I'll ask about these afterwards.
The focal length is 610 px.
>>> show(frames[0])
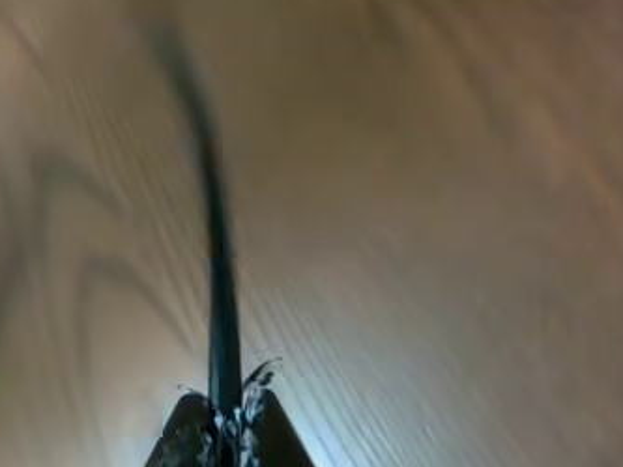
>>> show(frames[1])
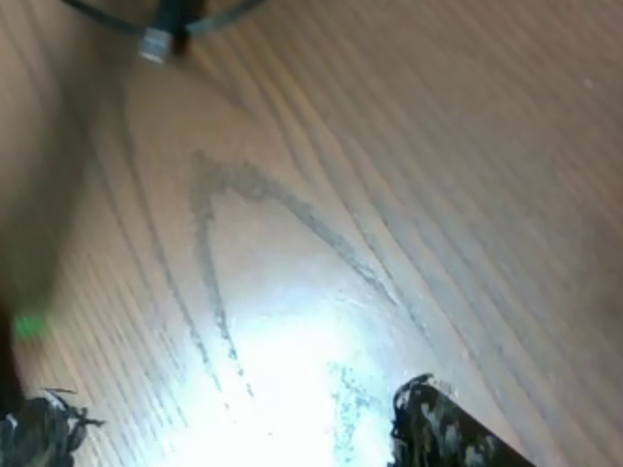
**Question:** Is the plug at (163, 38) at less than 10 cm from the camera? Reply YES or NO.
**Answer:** NO

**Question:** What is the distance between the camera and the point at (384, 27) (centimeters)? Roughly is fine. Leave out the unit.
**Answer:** 25

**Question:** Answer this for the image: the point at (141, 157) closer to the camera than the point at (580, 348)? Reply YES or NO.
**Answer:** NO

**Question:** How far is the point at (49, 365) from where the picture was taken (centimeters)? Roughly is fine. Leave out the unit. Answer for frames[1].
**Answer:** 30

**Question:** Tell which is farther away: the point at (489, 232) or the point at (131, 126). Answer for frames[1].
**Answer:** point at (131, 126)

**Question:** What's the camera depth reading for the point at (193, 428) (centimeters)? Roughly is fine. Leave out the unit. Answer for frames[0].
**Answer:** 8

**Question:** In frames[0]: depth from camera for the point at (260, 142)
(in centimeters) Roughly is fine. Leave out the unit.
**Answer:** 34

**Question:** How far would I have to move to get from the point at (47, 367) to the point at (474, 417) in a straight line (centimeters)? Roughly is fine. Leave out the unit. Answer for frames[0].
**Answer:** 24

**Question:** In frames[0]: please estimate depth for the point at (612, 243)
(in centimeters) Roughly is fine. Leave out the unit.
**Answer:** 26

